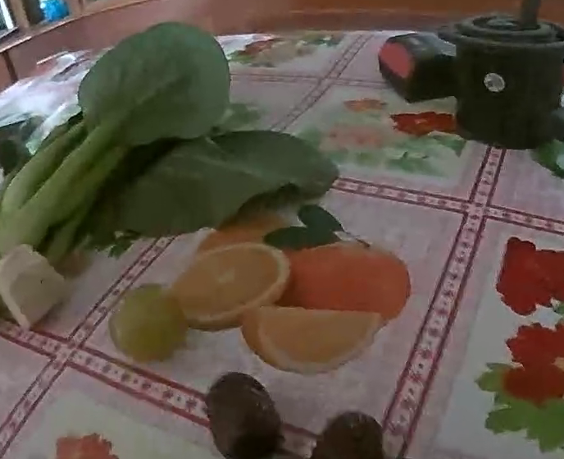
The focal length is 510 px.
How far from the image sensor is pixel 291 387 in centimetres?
14.6

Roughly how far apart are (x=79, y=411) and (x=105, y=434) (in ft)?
0.05

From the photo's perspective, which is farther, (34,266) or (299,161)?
(299,161)

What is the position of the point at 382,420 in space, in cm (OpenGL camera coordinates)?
(2.8, -5.3, -13.2)

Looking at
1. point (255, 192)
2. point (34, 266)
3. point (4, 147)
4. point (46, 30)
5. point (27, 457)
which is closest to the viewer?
point (27, 457)

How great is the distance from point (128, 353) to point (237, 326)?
1.54 inches

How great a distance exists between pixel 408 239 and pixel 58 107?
0.36 meters

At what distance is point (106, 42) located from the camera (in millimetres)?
1295

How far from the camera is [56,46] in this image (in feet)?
4.25

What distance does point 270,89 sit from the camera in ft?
1.11

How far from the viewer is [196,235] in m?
0.22

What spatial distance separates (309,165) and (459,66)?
95mm

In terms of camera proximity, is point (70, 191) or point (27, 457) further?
point (70, 191)

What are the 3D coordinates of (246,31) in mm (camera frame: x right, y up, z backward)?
(-92, 472, -1133)

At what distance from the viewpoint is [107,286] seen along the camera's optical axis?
200 millimetres

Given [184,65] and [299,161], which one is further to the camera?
[184,65]

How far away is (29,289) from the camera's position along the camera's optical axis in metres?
0.18

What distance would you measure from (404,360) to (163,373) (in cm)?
7.8

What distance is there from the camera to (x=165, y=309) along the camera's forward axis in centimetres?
16.5

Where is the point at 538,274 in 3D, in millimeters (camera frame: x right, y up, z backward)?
(92, -13, -166)

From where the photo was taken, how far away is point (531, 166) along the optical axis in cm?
22.3

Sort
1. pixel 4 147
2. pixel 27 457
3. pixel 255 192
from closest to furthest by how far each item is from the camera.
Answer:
pixel 27 457, pixel 255 192, pixel 4 147

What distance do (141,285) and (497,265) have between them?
0.14m
